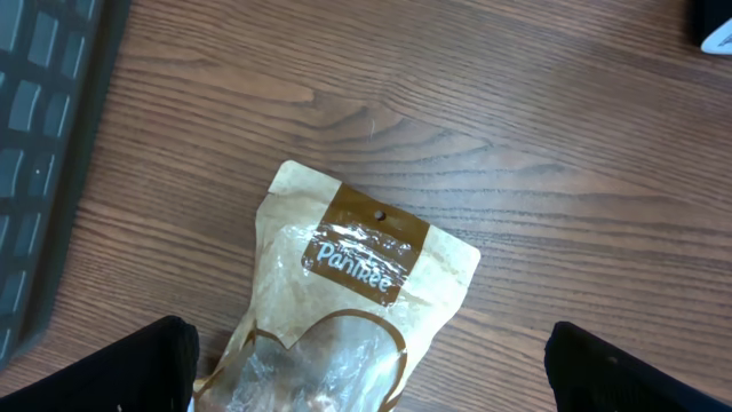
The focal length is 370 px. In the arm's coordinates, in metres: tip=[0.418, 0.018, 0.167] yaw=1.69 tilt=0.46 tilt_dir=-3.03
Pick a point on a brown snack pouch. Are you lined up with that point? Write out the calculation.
Brown snack pouch: pixel (364, 272)
Spot straight below the gripper: (364, 259)
Offset right in the image ≈ 0.000 m
Offset up in the image ≈ -0.010 m
Image right, in the arm's axes = (cos(yaw), sin(yaw)) = (cos(1.69), sin(1.69)) = (-0.119, 0.993)
Image up, in the arm's axes = (-sin(yaw), cos(yaw)) = (-0.993, -0.119)
Move = offset right * image right + offset up * image up = 0.000 * (-0.119, 0.993) + (-0.010) * (-0.993, -0.119) = (0.010, 0.001) m
Goal = tip + move = (0.418, 0.018) + (0.010, 0.001) = (0.428, 0.019) m
Distance to move = sqrt(0.010^2 + 0.001^2) = 0.010 m
Lined up (within 0.02 m)? 0.010 < 0.02, so yes
